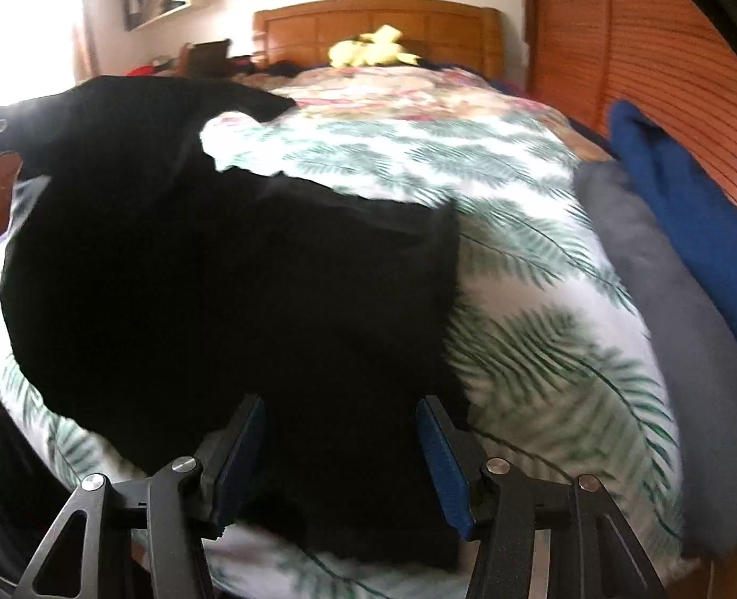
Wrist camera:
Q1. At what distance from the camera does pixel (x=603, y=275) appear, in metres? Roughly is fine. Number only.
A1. 0.23

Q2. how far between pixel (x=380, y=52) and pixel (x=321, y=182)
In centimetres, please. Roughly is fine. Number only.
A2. 147

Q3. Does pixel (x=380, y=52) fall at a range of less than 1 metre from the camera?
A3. No

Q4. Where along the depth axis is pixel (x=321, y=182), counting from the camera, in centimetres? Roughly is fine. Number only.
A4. 40

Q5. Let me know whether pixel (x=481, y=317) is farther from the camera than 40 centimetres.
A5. No

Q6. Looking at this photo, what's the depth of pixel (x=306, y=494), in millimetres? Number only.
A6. 124

